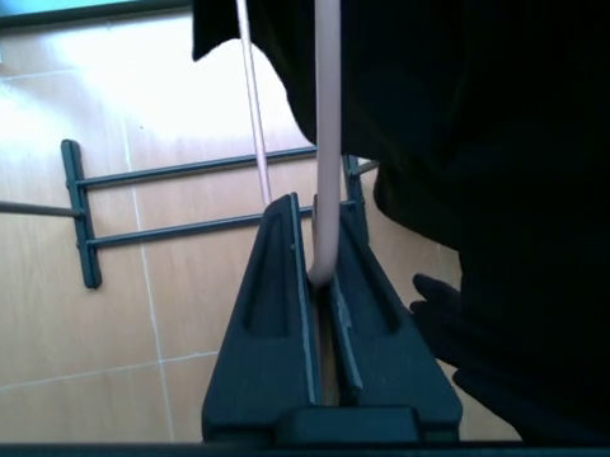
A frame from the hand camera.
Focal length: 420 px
**Question:** How far into the scene is the spot at <8, 102>, counting from the camera (cm)? Reply in plain English.
**Answer:** It's 106.0 centimetres away.

**Question:** how far is the spot at <290, 136> from the spot at <8, 102> in real life
(Unit: cm) Reply in plain English.
**Answer:** ~78.4 centimetres

**Question:** Looking at this photo, what's the depth of the spot at <193, 240> (cm)? Reply in plain English.
**Answer:** Looks like 113.0 centimetres.

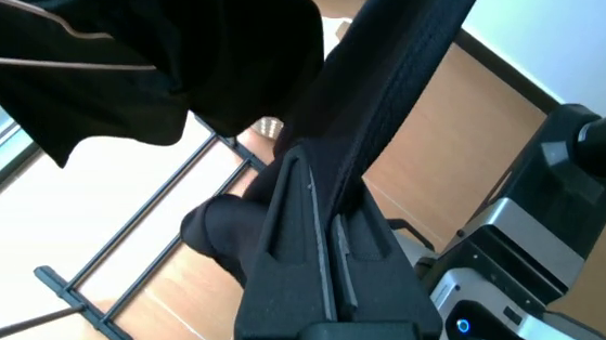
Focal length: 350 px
**Question:** How far into the scene is the spot at <519, 57>, counting from the camera (cm)? Reply in plain English.
**Answer:** It's 144.3 centimetres away.

**Question:** how far is the spot at <12, 220> from the spot at <575, 70> in real life
(Unit: cm) Reply in plain English.
**Answer:** ~210.5 centimetres

**Question:** Looking at this photo, what's the depth of the spot at <12, 220> (cm)? Reply in plain English.
**Answer:** Looks like 116.3 centimetres.

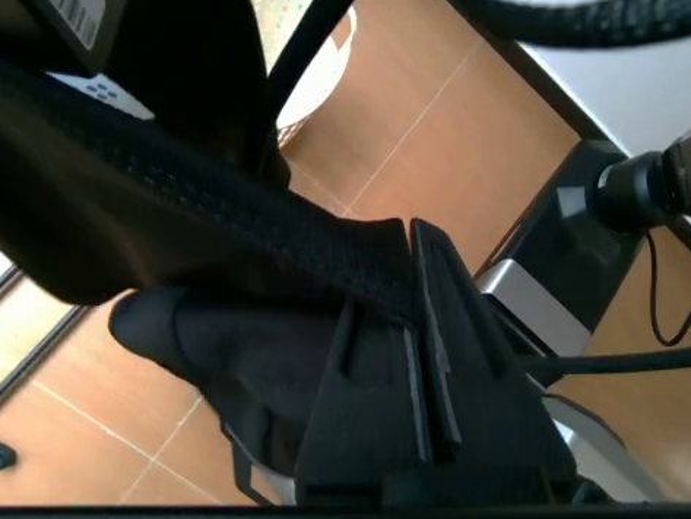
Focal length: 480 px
**Question:** How far into the scene is the spot at <542, 163>, counting from the camera (cm)? Reply in plain English.
**Answer:** It's 156.5 centimetres away.

**Question:** how far is the spot at <589, 293> from the spot at <63, 451> in real life
(Unit: cm) Reply in plain English.
**Answer:** ~119.1 centimetres

**Question:** Looking at this photo, what's the depth of the spot at <79, 355> (cm)? Reply in plain English.
**Answer:** Looks like 116.7 centimetres.

